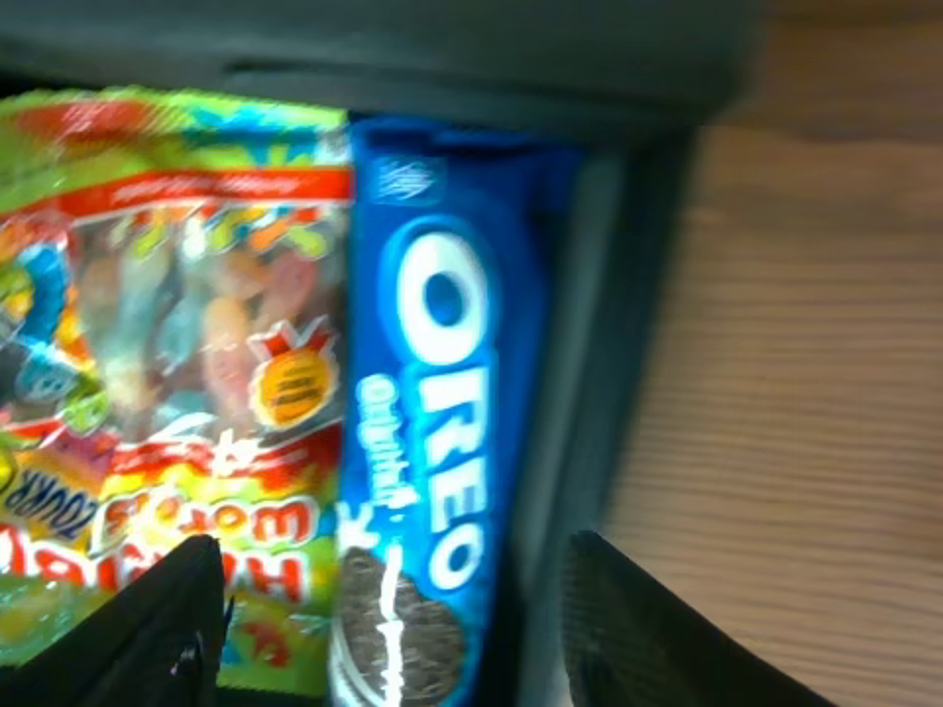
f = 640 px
Prompt: To push the green packet located at 103,228 out of the shot without it ever being centred, should the camera turn left or right?
Response: right

Prompt: I want a half-size crop that excludes the green packet located at 103,228. Which half do I discard, right or left?
Response: left

